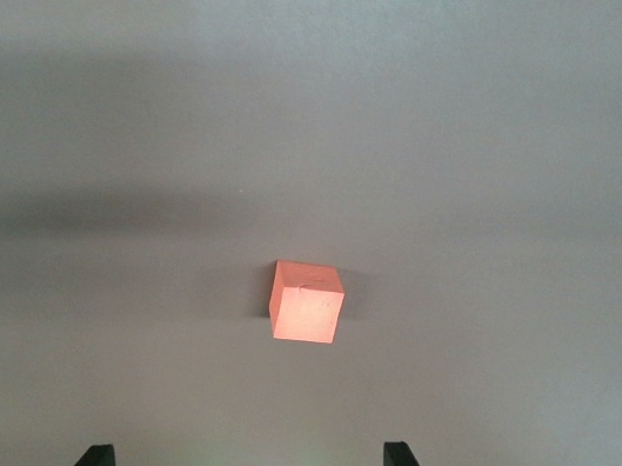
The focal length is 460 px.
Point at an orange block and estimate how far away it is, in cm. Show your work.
Location: (307, 301)
Opposite edges: (301, 340), (311, 263)
Size in pixels = √((311 − 301)² + (340 − 263)²) = 78 px
Physical size ≈ 8.2 cm
Distance from the camera = focal length × physical size / size in pixels = 460 × 8.2 / 78 = 48.4 cm
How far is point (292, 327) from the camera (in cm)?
45.7
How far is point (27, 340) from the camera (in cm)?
51.0
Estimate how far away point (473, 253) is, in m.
0.500
